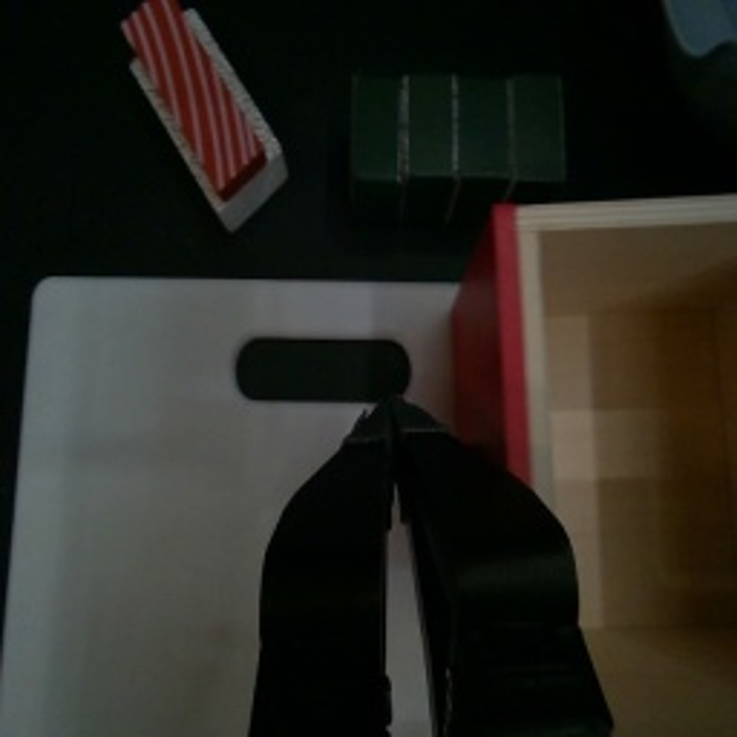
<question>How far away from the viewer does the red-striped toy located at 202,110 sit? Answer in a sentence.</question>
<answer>The estimated depth of the red-striped toy located at 202,110 from the camera is 20.8 centimetres.</answer>
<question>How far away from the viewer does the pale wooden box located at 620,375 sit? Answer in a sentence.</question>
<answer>The estimated depth of the pale wooden box located at 620,375 from the camera is 21.3 centimetres.</answer>
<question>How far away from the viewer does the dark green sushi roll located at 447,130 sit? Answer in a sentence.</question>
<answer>The estimated depth of the dark green sushi roll located at 447,130 from the camera is 18.9 centimetres.</answer>
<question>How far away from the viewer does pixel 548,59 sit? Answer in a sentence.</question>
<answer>The estimated depth of pixel 548,59 from the camera is 23.6 centimetres.</answer>
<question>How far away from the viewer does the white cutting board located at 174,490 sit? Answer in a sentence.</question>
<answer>The estimated depth of the white cutting board located at 174,490 from the camera is 21.7 centimetres.</answer>
